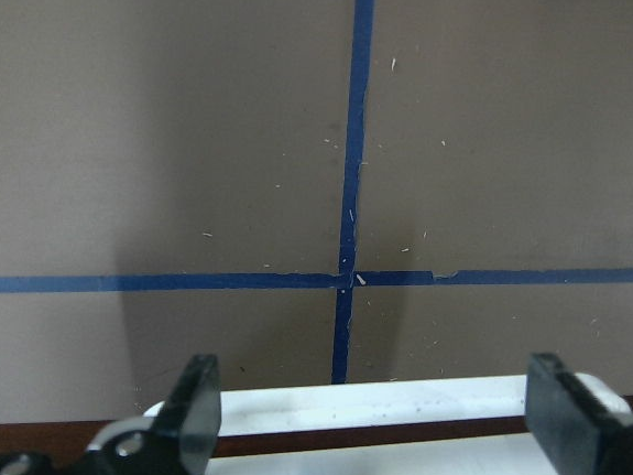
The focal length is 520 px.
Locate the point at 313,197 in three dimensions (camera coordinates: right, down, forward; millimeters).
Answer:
(-2, -22, 292)

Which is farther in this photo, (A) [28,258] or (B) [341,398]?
(A) [28,258]

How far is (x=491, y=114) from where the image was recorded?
284 millimetres

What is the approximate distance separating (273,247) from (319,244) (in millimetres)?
27

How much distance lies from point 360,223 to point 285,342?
0.089m

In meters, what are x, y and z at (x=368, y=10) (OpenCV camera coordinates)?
(0.026, -0.115, 0.260)

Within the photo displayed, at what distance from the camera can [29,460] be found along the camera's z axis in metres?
0.096

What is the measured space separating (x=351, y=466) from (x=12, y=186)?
0.223m

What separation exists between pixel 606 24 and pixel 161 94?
0.241 meters

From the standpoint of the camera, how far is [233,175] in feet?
0.930

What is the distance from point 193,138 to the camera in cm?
27.4

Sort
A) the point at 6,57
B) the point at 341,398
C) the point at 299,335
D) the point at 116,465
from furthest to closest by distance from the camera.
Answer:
the point at 299,335 → the point at 6,57 → the point at 341,398 → the point at 116,465

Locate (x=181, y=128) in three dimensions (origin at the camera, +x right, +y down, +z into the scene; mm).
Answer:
(-71, -57, 272)

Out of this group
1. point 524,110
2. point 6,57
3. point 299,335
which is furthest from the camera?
point 299,335

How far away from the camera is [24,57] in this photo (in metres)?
0.254

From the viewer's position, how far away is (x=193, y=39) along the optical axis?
0.258 metres

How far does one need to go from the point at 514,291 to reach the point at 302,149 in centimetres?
16.4

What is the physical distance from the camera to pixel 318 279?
0.310 m

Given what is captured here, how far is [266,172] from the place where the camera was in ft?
0.932

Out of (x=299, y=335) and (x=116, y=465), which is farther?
(x=299, y=335)

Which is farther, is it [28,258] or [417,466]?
[28,258]

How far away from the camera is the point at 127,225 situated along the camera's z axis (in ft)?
0.943

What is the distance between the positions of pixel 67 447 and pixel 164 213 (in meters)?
0.132
